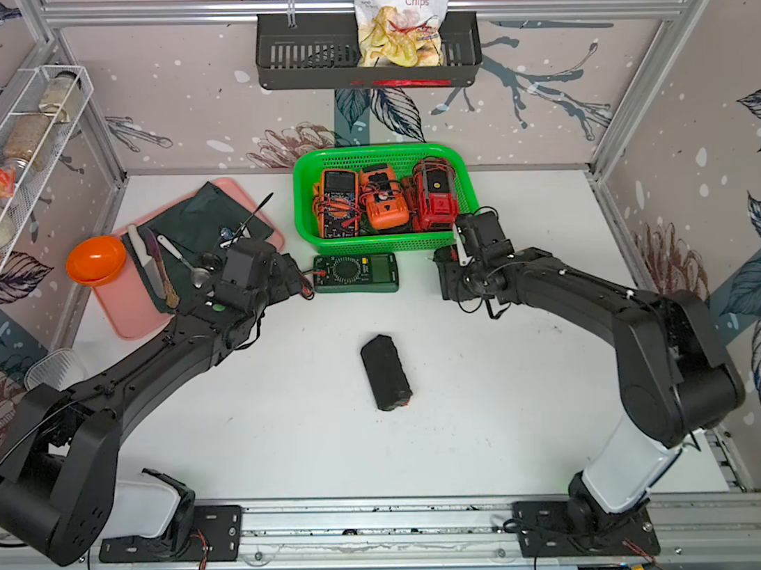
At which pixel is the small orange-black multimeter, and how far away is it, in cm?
(336, 193), 106.8 cm
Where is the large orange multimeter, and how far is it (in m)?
(386, 204), 1.047 m
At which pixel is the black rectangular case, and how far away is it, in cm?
(390, 386), 87.0 cm
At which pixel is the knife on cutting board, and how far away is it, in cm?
(147, 248), 108.2 cm
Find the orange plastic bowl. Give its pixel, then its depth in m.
(97, 259), 1.015 m
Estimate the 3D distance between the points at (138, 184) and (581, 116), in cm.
107.3
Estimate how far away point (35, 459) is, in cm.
45.5
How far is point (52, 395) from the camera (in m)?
0.45
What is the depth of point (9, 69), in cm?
90.8
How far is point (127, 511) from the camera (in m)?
0.54
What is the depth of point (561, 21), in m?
1.01
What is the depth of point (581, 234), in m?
1.12
